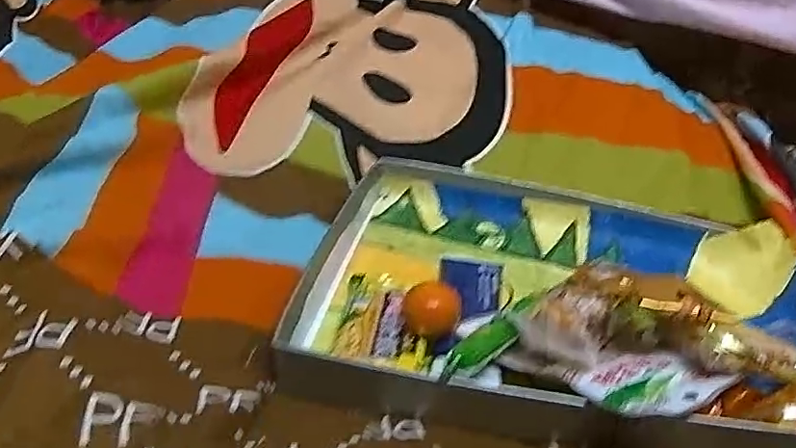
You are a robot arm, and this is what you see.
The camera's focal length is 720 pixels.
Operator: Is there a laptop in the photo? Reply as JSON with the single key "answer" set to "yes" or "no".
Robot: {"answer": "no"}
Operator: Estimate the camera's range to the green packet at pixel <480, 344>. [centimeters] Roughly is fine.
Robot: roughly 38 cm
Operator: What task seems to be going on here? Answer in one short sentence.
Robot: Items seem to be being collected or sorted in an open box.
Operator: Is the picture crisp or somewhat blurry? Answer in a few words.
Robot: Somewhat blurry
Operator: how far away is the grey metal tray at pixel <426, 388> from the camera in this shot
[centimeters] Roughly is fine.
Robot: roughly 37 cm
Operator: Which of the two, the small orange fruit at pixel <431, 307> or the brown patterned blanket at pixel <59, 396>, is further from the camera?
Robot: the small orange fruit
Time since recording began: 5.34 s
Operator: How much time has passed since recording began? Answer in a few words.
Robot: 5.34 s
